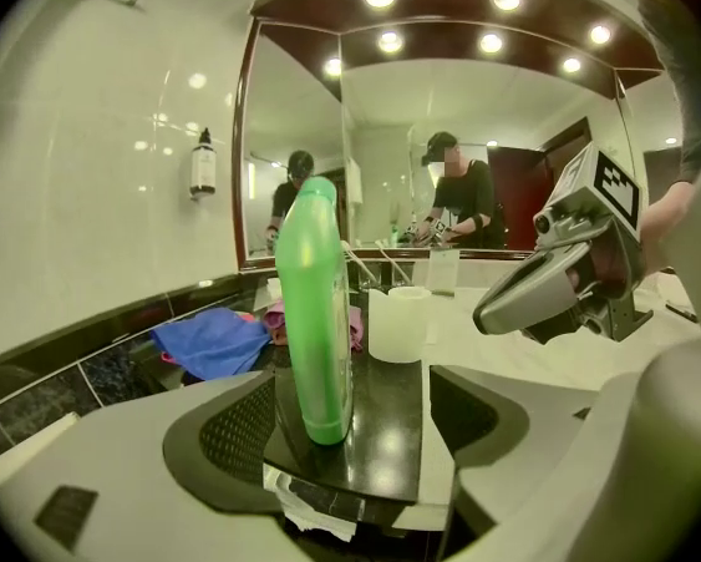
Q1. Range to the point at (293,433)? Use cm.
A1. From the viewpoint of this photo, the point at (293,433) is 16 cm away.

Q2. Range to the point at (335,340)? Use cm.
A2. From the viewpoint of this photo, the point at (335,340) is 12 cm away.

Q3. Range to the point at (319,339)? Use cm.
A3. From the viewpoint of this photo, the point at (319,339) is 12 cm away.

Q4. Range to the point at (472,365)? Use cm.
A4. From the viewpoint of this photo, the point at (472,365) is 24 cm away.

